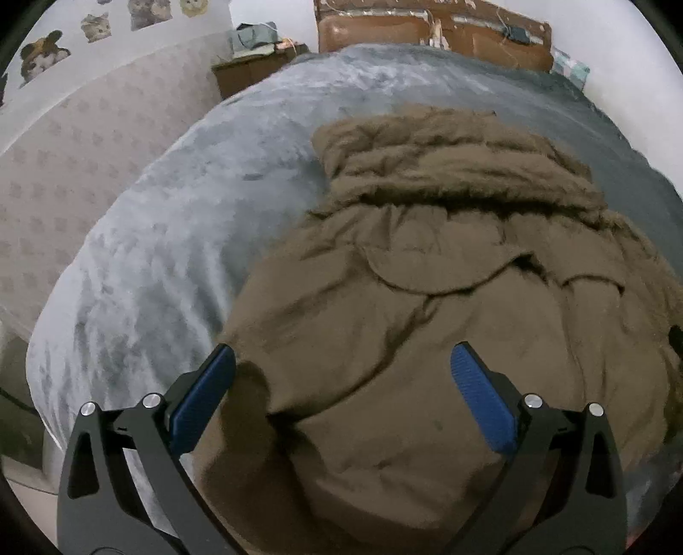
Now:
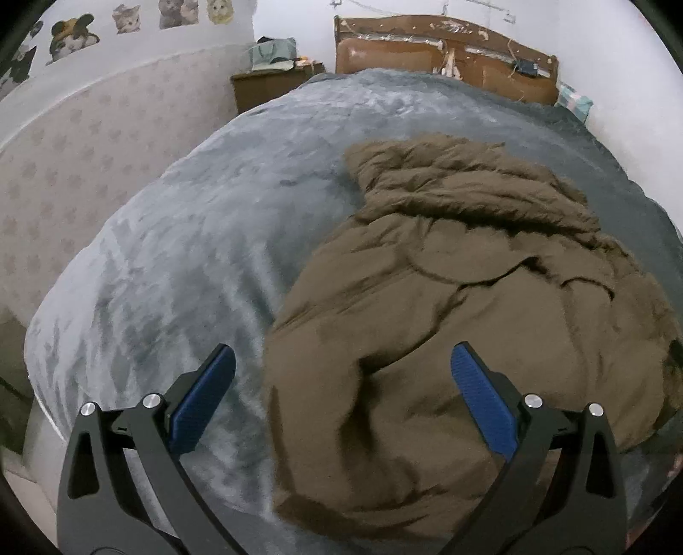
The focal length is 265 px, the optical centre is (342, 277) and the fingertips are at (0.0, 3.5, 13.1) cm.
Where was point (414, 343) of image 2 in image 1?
[355, 384]
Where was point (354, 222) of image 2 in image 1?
[311, 219]
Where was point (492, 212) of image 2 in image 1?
[478, 194]
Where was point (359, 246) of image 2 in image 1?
[307, 252]
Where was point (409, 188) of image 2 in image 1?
[380, 171]
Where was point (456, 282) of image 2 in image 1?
[423, 294]
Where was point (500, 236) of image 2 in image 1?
[489, 222]
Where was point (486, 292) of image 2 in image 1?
[463, 303]
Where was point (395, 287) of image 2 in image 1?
[341, 306]
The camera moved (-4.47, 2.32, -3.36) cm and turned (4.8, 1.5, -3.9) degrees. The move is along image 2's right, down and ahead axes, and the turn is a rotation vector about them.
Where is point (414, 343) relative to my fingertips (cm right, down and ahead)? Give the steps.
Same point in image 1: (355, 384)
Lens distortion: small
Corrected for the turn = (355, 384) rotated by (-4.8, -1.5, 3.9) degrees = (340, 411)
Shift in x = 340 - 414 = -74 px
Pixels from centre = 340 - 342 = -2 px
Depth = (focal length × move right - pixels from centre × move ahead) / shift = (265 × (-4.47) - (-2) × (-3.36)) / (-74) = (-1184.55 - 6.72) / (-74) = -1191.27 / (-74) = 16.1 cm
Right of the camera ≈ 4.6 cm
Down from the camera ≈ 4.2 cm
From the fingertips = (right, down, depth) - fingertips = (4.6, 4.2, 16.1) - (0.0, 3.5, 13.1) = (4.6, 0.7, 3.0) cm
Between the fingers? no
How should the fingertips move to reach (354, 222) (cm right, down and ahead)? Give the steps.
Same point in image 1: (311, 219)
Lens distortion: small
Corrected for the turn = (311, 219) rotated by (-4.8, -1.5, 3.9) degrees = (308, 240)
Shift in x = 308 - 354 = -46 px
Pixels from centre = 308 - 342 = -34 px
Depth = (focal length × move right - pixels from centre × move ahead) / shift = (265 × (-4.47) - (-34) × (-3.36)) / (-46) = (-1184.55 - 114.24) / (-46) = -1298.79 / (-46) = 28.2 cm
Right of the camera ≈ 1.4 cm
Down from the camera ≈ -5.9 cm
From the fingertips = (right, down, depth) - fingertips = (1.4, -5.9, 28.2) - (0.0, 3.5, 13.1) = (1.4, -9.4, 15.1) cm
Between the fingers? no
